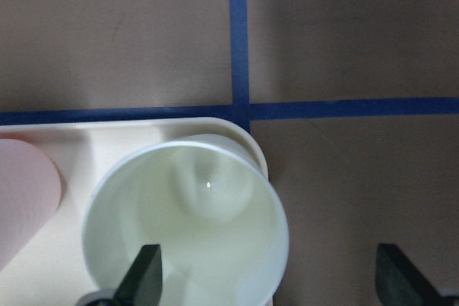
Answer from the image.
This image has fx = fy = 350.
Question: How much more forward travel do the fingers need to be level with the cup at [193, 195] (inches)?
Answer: 2.0in or so.

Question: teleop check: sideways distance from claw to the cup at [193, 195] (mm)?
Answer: Close to 44mm left.

